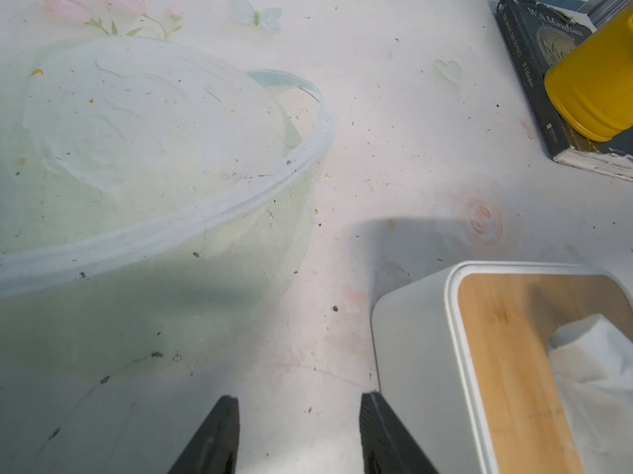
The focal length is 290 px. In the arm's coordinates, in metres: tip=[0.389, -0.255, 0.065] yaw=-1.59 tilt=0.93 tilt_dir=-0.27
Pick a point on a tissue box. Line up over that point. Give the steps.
Tissue box: pixel (416, 360)
Going straight down, the gripper lands at: (265, 390)
Error right in the image ≈ 0.059 m
Error up in the image ≈ 0.011 m
Image right, in the arm's axes = (cos(yaw), sin(yaw)) = (cos(-1.59), sin(-1.59)) = (-0.019, -1.000)
Image up, in the arm's axes = (-sin(yaw), cos(yaw)) = (1.000, -0.019)
Move = error right × image right + error up × image up = 0.059 × (-0.019, -1.000) + 0.011 × (1.000, -0.019) = (0.010, -0.059) m
New position = tip + move = (0.389, -0.255) + (0.010, -0.059) = (0.399, -0.314) m
Length of the move = √(0.010² + (-0.059)²) = 0.060 m
Lined up before the move (within 0.02 m)? 0.060 ≥ 0.02, so no
